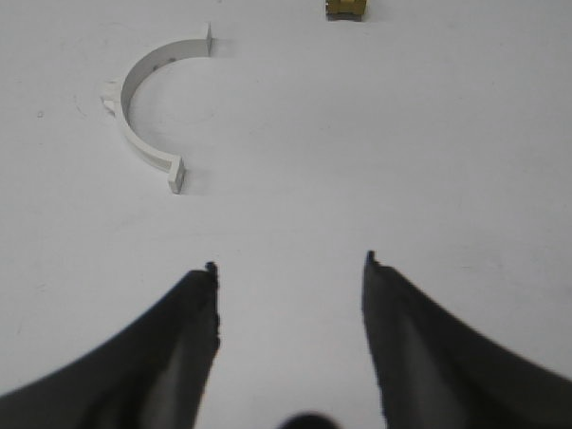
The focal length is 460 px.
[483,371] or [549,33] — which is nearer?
[483,371]

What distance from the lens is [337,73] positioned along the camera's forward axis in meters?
0.392

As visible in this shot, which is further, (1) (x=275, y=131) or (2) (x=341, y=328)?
(1) (x=275, y=131)

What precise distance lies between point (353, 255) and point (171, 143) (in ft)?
0.536

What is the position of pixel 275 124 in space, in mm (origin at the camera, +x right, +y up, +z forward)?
(-8, 72, 371)

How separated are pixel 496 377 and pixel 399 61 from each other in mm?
370

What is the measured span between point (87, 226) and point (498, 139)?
318 millimetres

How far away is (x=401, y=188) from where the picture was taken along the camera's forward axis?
1.154 ft

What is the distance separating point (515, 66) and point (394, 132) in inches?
5.18

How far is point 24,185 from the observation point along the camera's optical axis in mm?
340

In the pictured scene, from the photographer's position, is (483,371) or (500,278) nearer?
(483,371)

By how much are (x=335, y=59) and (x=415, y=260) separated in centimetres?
18.7

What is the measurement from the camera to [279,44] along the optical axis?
0.403 m

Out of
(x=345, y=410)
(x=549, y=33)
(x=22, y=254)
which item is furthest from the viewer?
(x=549, y=33)

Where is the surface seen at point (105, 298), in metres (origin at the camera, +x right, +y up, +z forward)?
(-0.118, -0.055, 0.312)

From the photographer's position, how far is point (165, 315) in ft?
0.313

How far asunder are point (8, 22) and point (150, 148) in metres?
0.198

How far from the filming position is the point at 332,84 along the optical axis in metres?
0.387

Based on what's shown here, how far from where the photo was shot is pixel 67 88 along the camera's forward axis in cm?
37.5

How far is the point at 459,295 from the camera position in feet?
1.052

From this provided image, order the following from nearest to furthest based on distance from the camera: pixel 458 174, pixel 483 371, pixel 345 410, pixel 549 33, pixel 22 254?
pixel 483 371 → pixel 345 410 → pixel 22 254 → pixel 458 174 → pixel 549 33

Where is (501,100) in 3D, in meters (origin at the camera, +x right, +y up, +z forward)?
(0.180, 0.095, 0.386)

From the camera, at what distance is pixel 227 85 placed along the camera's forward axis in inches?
15.11
